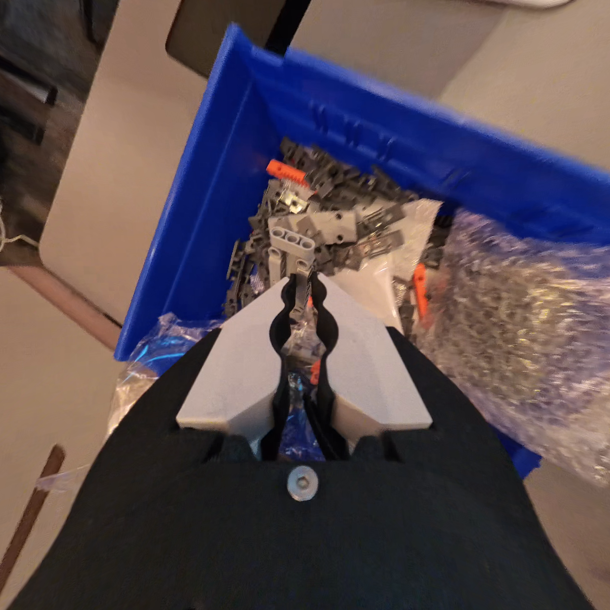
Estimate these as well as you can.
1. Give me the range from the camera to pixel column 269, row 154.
Its depth is about 209 millimeters.
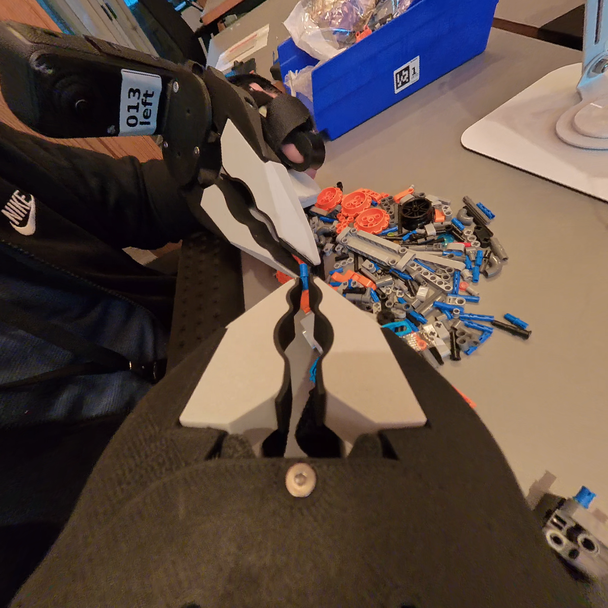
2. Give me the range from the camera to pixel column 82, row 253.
Its depth is about 306 millimeters.
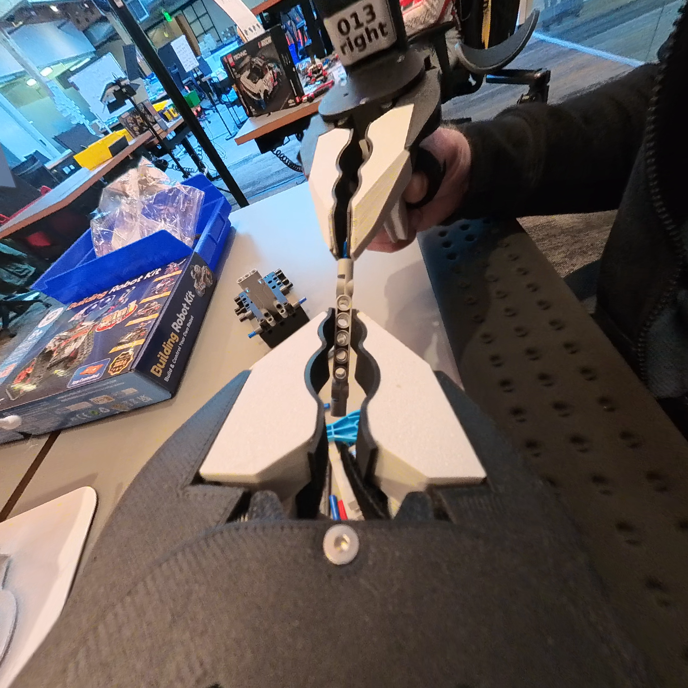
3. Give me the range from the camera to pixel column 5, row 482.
Its depth is about 357 millimeters.
